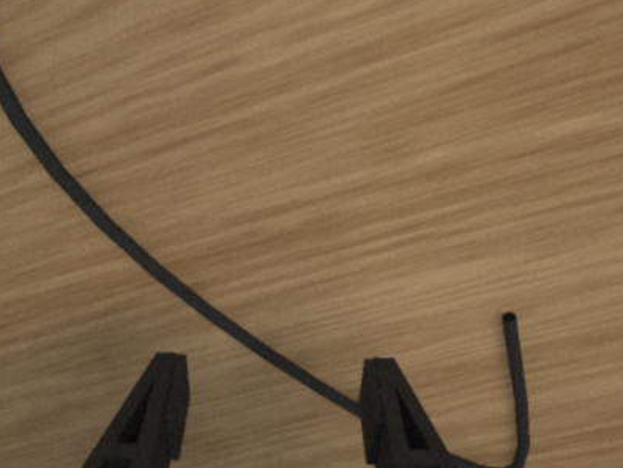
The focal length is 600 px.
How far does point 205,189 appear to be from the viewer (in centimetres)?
15.9

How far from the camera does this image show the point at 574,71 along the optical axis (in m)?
0.144

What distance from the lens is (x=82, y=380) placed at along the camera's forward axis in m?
0.200

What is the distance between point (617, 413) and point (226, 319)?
0.473 feet

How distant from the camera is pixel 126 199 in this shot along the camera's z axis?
0.160m

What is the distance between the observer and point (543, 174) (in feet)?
0.525

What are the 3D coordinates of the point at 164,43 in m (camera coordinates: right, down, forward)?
(-0.034, -0.044, 0.137)

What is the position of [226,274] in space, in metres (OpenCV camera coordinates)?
(-0.025, 0.012, 0.176)

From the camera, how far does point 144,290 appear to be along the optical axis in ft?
0.585

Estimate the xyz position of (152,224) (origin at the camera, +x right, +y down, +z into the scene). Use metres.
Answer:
(-0.045, -0.003, 0.165)

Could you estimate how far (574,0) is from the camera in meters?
0.135

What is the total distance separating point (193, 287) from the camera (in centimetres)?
17.8

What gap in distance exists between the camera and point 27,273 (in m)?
0.173
